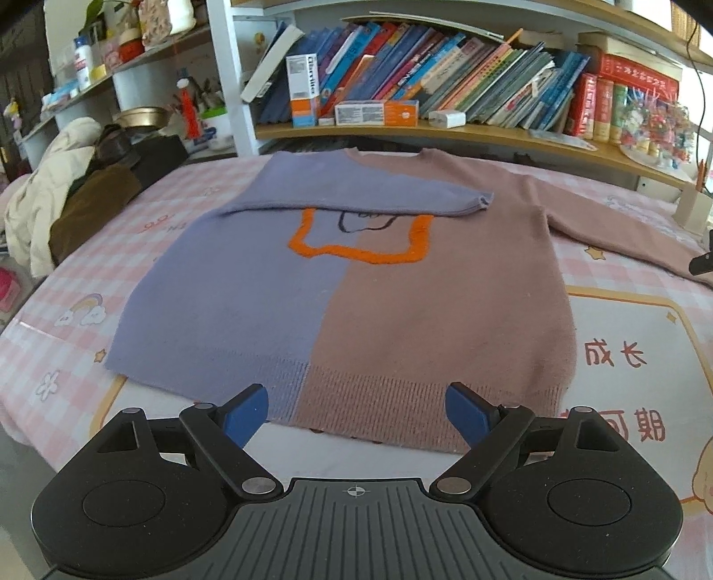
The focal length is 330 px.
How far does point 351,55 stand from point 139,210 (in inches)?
18.13

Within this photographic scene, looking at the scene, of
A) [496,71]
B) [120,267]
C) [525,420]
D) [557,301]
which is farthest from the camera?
[496,71]

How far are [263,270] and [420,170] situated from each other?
269mm

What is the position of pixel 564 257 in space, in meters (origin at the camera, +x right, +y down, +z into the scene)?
(0.204, -0.049, 0.280)

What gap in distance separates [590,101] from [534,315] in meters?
0.512

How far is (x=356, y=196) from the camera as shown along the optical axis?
1.182 ft

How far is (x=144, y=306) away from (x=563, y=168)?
2.445ft

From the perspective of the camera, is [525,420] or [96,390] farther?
[96,390]

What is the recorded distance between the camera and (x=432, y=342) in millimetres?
211

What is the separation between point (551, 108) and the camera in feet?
1.457

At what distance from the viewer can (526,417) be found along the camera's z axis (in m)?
0.085

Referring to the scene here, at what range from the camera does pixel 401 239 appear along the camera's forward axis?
0.979ft

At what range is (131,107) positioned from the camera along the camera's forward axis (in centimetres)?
60.7

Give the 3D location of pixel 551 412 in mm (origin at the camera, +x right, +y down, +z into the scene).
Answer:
(114, 61, 165)

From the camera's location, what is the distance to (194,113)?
0.548 metres

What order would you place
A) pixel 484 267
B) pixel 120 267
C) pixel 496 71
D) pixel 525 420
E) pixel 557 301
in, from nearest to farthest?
pixel 525 420 < pixel 557 301 < pixel 484 267 < pixel 120 267 < pixel 496 71

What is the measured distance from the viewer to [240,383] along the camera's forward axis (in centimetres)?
19.9

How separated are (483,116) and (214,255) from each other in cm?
50.4

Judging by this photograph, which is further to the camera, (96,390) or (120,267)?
(120,267)

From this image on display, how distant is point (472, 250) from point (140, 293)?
303 mm

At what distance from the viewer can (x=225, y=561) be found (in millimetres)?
38

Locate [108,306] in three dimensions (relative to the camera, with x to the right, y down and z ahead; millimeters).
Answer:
(-266, -2, 283)
